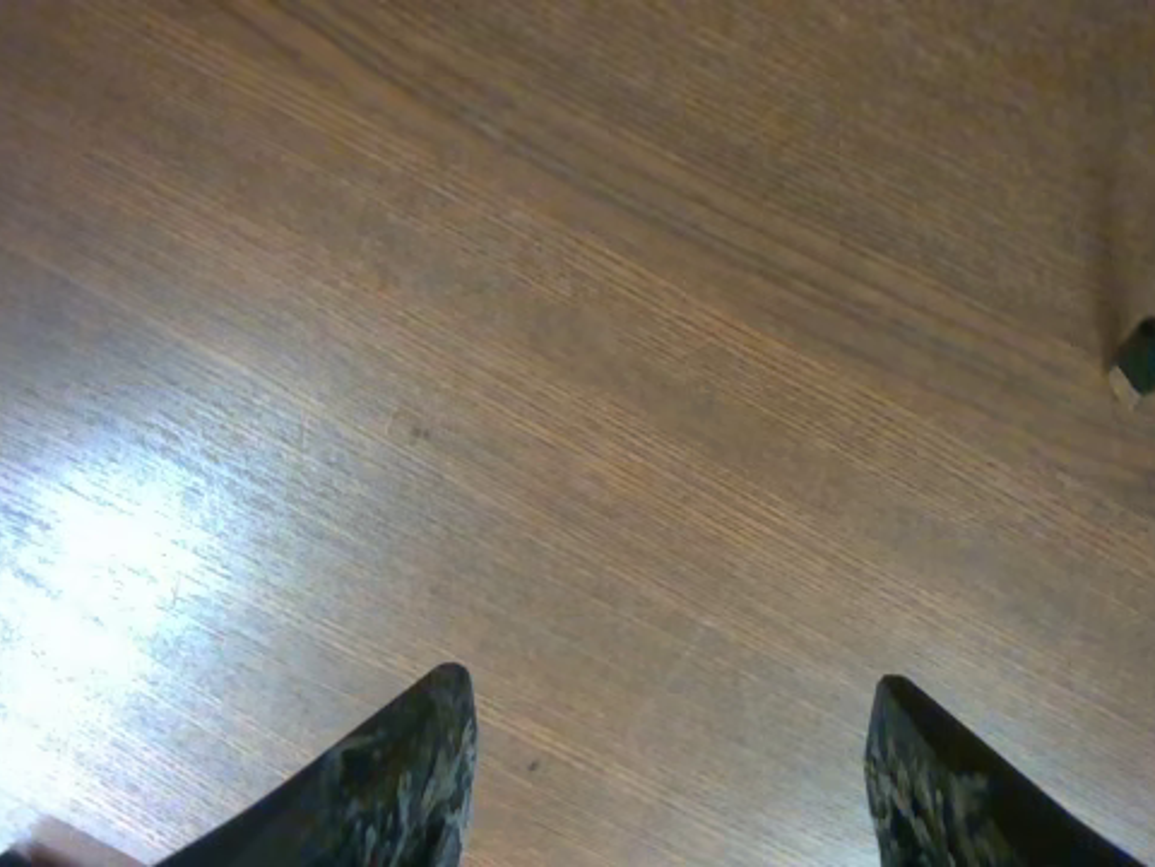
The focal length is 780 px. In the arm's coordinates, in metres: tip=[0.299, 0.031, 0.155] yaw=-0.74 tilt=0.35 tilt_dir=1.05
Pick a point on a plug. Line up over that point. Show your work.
Plug: pixel (1153, 352)
Spot straight below the gripper: (724, 479)
Offset right in the image ≈ 0.133 m
Offset up in the image ≈ 0.043 m
Image right, in the arm's axes = (cos(yaw), sin(yaw)) = (cos(-0.74), sin(-0.74)) = (0.738, -0.674)
Image up, in the arm's axes = (-sin(yaw), cos(yaw)) = (0.674, 0.738)
Move = offset right × image right + offset up × image up = 0.133 × (0.738, -0.674) + 0.043 × (0.674, 0.738) = (0.127, -0.058) m
New position = tip + move = (0.299, 0.031) + (0.127, -0.058) = (0.426, -0.027) m
Length of the move = √(0.127² + (-0.058)²) = 0.140 m
Already lined up (within 0.02 m)? 0.140 ≥ 0.02, so no
